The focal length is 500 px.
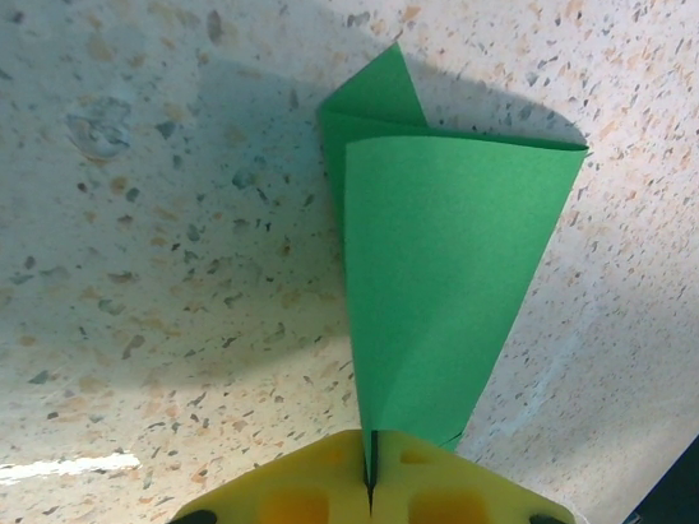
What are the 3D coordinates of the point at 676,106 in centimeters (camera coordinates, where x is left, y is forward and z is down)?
(-9.4, 14.0, -4.5)

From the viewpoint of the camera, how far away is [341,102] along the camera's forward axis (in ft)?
0.267

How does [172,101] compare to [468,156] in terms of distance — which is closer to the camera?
[172,101]

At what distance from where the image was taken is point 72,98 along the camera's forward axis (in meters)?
0.062

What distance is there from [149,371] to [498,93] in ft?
0.280

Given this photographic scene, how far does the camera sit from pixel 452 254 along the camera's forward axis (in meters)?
0.112

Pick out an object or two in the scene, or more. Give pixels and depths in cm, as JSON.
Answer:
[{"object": "paper", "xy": [441, 263], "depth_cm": 11.2}]

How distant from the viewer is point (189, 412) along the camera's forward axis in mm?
99

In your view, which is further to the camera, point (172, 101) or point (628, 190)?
point (628, 190)

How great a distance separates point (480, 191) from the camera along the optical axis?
0.107m

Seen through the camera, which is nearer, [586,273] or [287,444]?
[287,444]

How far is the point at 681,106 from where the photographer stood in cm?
14.1

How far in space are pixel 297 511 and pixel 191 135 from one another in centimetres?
5.6

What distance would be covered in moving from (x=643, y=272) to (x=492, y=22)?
0.144m

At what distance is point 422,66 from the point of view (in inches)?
3.41

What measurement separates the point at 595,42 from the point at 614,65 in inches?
0.47

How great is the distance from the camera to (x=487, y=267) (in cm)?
12.3

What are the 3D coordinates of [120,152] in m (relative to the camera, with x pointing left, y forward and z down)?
(0.031, 0.068, -0.015)
